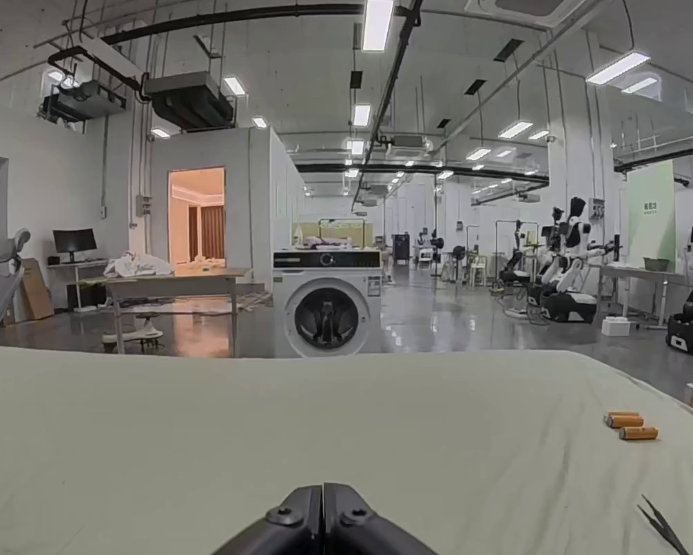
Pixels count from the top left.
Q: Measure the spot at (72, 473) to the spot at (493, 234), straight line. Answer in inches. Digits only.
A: 322.7
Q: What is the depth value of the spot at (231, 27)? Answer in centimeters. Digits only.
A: 621.1
